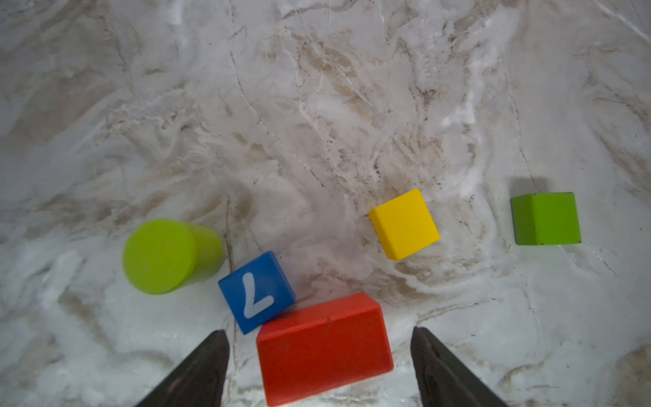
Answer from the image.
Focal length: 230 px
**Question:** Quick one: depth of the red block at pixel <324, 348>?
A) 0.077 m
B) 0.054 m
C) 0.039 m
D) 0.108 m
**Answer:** D

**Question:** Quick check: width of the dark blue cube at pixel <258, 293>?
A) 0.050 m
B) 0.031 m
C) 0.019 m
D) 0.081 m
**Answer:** B

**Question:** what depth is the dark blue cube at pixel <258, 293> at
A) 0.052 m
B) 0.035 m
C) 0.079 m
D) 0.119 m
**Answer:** D

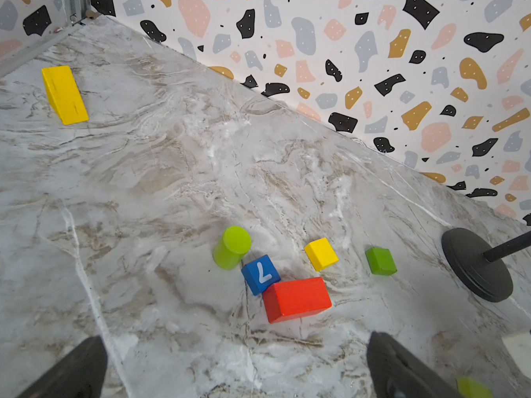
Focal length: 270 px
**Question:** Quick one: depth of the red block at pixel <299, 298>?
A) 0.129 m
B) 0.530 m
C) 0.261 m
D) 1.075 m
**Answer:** C

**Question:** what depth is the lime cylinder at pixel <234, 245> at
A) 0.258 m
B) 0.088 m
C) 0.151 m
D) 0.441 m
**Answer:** A

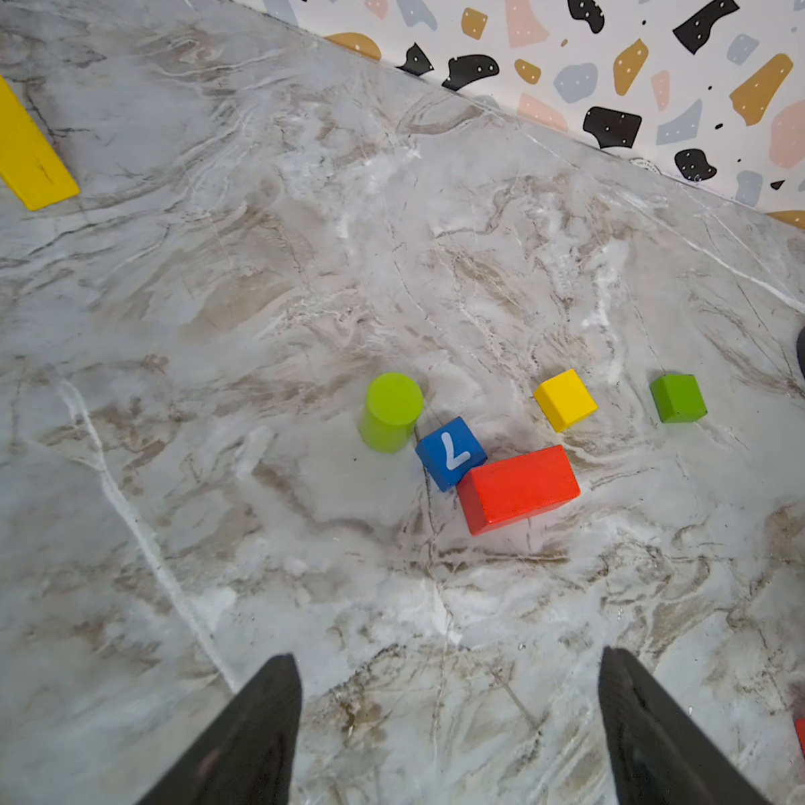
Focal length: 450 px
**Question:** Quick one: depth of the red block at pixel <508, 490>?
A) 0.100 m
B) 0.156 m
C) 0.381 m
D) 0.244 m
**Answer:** D

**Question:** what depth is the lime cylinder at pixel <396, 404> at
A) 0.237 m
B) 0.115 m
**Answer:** A

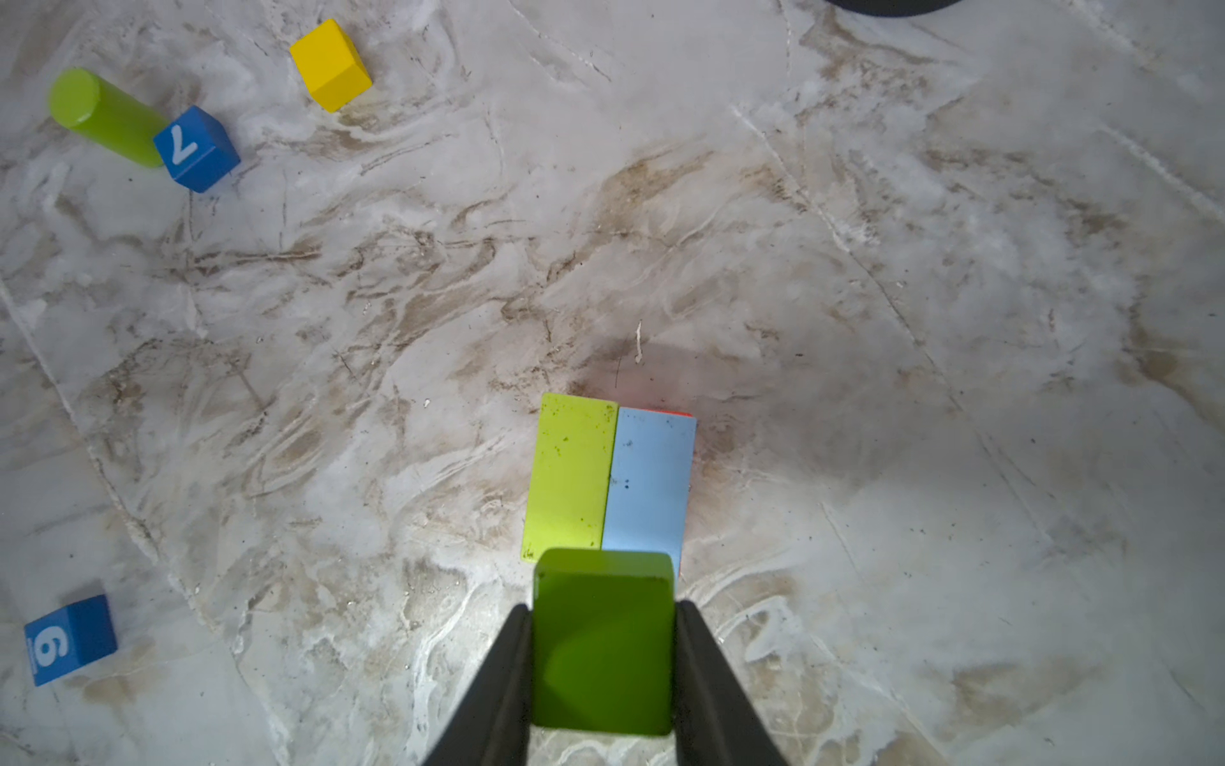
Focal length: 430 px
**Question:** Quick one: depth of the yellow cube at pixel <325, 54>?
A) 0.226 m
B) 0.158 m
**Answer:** A

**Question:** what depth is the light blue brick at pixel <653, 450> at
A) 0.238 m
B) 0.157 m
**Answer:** B

